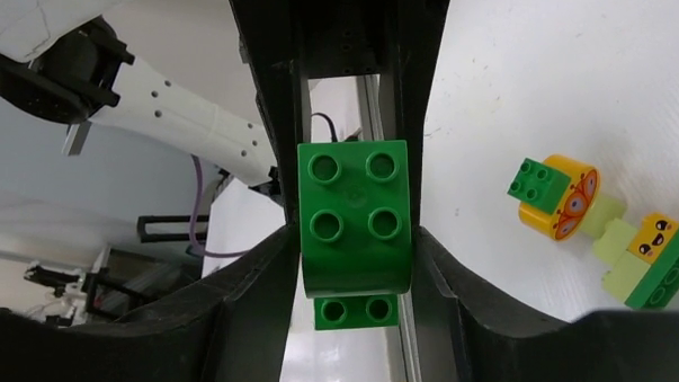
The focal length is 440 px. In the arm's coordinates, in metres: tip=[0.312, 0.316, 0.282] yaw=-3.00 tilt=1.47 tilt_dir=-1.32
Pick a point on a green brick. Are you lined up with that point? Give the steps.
Green brick: pixel (356, 248)
Spot straight below the gripper: (654, 341)
Error right in the picture ~ 0.012 m, after correcting for the viewing angle (in raw pixels, the point is left of the landing spot)
Error up in the picture ~ -0.012 m, after correcting for the viewing angle (in raw pixels, the point is above the landing spot)
Picture right, in the arm's axes = (cos(yaw), sin(yaw)) = (cos(-3.00), sin(-3.00)) = (-0.990, -0.141)
Picture up, in the arm's axes = (-sin(yaw), cos(yaw)) = (0.141, -0.990)
Move = error right * picture right + error up * picture up = 0.012 * (-0.990, -0.141) + (-0.012) * (0.141, -0.990) = (-0.014, 0.010) m
Goal = tip + move = (0.312, 0.316) + (-0.014, 0.010) = (0.298, 0.326) m
Length of the move = sqrt((-0.014)**2 + 0.010**2) = 0.017 m
Lined up (within 0.02 m)? 0.017 < 0.02, so yes
